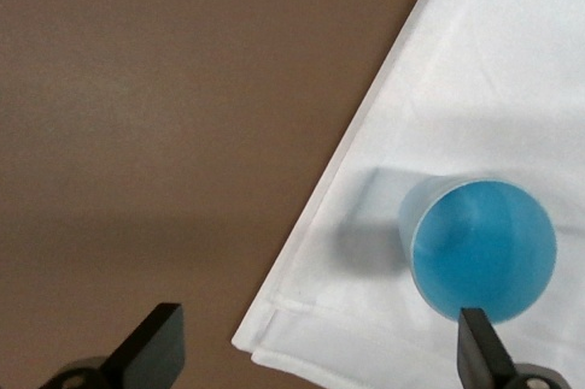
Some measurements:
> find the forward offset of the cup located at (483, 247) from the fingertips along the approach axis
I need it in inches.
5.5 inches
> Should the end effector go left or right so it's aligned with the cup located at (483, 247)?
right
